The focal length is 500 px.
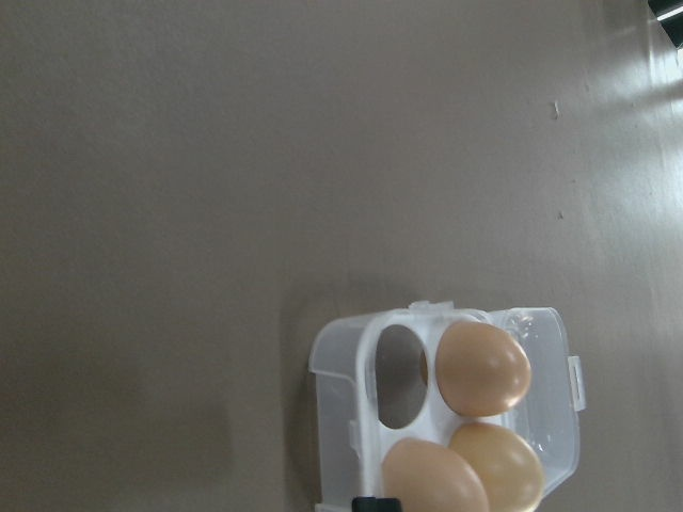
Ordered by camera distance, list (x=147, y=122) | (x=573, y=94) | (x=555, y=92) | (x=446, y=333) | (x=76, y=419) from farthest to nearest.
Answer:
(x=573, y=94) → (x=555, y=92) → (x=446, y=333) → (x=147, y=122) → (x=76, y=419)

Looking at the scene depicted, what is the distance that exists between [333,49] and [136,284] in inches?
6.21

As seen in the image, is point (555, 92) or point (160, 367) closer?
point (160, 367)

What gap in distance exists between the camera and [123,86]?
0.567 ft

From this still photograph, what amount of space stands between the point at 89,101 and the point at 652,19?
38.08 inches

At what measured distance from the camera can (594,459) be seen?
0.405 metres

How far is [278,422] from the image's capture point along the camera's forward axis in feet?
0.646

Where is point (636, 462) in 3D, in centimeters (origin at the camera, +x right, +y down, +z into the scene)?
(28.1, 19.4, 47.1)

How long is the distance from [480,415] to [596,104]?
17.90 inches

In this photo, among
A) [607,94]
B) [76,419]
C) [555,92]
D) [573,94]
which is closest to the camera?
[76,419]

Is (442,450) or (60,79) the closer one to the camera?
(60,79)

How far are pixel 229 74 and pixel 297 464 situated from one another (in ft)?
0.532

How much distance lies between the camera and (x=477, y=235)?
0.326 metres

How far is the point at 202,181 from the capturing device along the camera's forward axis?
0.189 metres

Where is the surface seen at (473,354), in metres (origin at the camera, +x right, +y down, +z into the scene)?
(0.056, 0.041, 0.214)

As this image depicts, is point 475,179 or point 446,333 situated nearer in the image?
point 446,333

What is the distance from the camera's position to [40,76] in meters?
0.155

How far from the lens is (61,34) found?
0.527ft

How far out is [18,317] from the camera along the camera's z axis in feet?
0.464

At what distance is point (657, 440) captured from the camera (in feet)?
1.729

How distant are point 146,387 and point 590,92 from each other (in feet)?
1.791

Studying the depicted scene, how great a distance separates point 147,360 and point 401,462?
3.87 inches

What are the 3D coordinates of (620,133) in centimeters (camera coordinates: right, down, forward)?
(33.1, -14.9, 59.0)
